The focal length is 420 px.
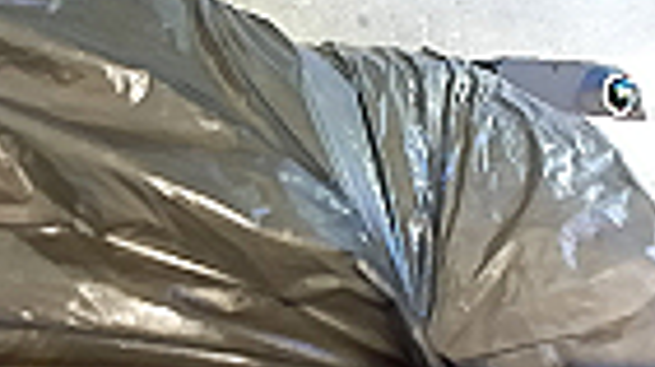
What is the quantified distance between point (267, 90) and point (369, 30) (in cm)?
74.7

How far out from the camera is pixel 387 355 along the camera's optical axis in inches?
4.58

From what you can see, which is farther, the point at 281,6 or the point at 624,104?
the point at 281,6

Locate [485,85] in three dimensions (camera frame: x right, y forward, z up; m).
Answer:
(0.061, 0.161, 0.038)

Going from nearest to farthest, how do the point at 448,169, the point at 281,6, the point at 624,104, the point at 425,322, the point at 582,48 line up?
the point at 425,322 < the point at 448,169 < the point at 624,104 < the point at 281,6 < the point at 582,48

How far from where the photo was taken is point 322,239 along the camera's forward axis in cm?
11.6

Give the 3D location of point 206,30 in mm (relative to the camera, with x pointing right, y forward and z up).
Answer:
(-42, 148, 54)

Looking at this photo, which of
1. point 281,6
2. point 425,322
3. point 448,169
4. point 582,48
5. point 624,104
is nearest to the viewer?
point 425,322

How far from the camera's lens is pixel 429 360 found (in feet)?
0.358

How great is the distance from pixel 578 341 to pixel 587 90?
0.531 meters

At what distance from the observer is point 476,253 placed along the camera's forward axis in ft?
0.404

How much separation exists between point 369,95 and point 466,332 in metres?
0.082

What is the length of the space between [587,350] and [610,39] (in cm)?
108.5

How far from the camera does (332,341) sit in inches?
4.64

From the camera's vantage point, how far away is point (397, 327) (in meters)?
0.114

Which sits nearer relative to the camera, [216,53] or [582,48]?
[216,53]

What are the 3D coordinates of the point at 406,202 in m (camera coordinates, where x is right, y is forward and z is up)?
(0.024, 0.128, -0.006)

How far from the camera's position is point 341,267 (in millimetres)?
115

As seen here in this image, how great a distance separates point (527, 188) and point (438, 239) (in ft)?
0.115

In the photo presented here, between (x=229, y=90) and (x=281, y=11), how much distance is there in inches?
28.35

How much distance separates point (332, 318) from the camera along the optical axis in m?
0.117

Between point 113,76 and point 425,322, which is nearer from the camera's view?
point 425,322

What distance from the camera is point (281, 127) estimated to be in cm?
13.2
